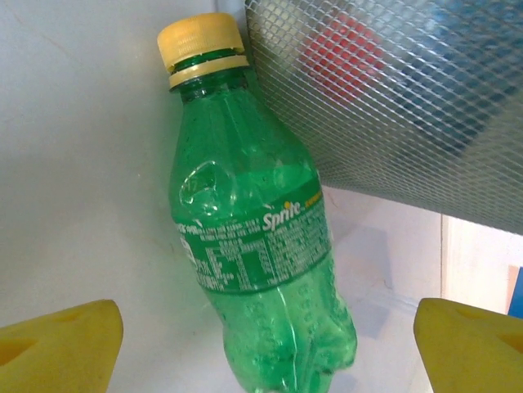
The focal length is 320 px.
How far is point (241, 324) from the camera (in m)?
0.125
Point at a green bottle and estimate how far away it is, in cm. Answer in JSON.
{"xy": [246, 196], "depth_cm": 10.6}
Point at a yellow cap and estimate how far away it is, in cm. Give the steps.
Location: (204, 33)
Endpoints: (160, 50), (237, 29)
Apparent size = sqrt((237 - 160)**2 + (50 - 29)**2) = 80 px
True size ~ 2.8 cm
Distance from the camera = focal length * true size / apparent size = 320 * 2.8 / 80 = 11.2 cm
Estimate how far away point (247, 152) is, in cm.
11.0
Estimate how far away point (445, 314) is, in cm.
7.9
